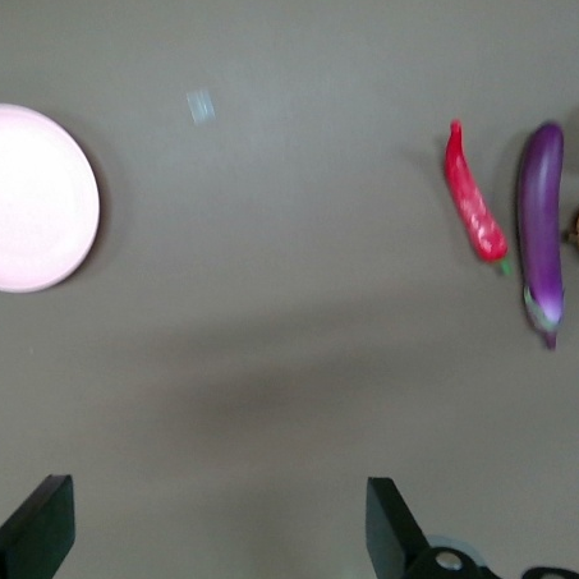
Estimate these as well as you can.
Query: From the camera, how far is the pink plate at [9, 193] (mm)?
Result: about 555 millimeters
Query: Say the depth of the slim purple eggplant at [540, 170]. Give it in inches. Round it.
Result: about 20 inches
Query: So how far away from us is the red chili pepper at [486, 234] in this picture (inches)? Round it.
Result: about 21 inches
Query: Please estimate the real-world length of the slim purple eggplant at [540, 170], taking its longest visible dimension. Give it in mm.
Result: about 227 millimeters
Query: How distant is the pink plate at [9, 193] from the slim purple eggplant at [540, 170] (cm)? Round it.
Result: about 57 centimeters
